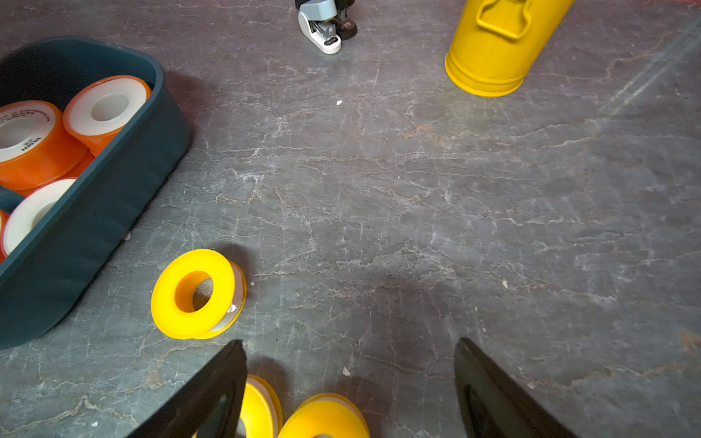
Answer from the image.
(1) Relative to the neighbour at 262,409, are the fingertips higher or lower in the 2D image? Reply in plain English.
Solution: In the 2D image, the fingertips appear higher than the neighbour at 262,409.
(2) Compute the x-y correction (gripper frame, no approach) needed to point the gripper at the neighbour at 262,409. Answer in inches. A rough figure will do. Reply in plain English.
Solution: The gripper should go 2in to the left and 3in down.
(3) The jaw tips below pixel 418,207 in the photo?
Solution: Yes.
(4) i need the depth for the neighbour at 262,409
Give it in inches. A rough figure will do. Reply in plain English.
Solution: Roughly 6in from the viewpoint.
